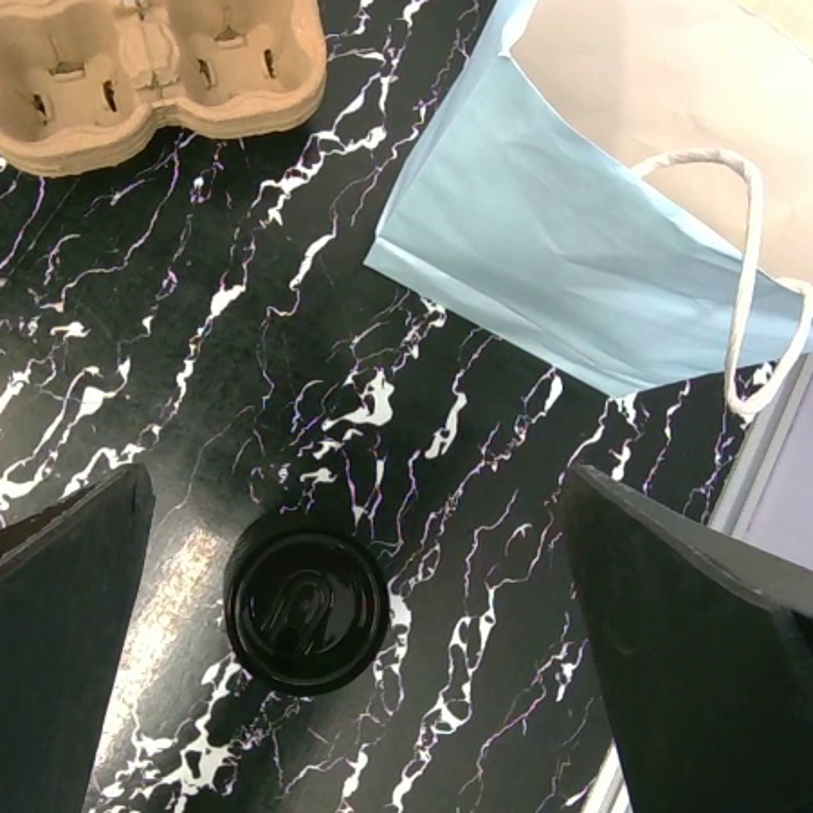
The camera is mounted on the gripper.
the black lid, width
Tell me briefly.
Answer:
I'd put it at 8.9 cm.
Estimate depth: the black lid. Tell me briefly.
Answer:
Its depth is about 39.7 cm.
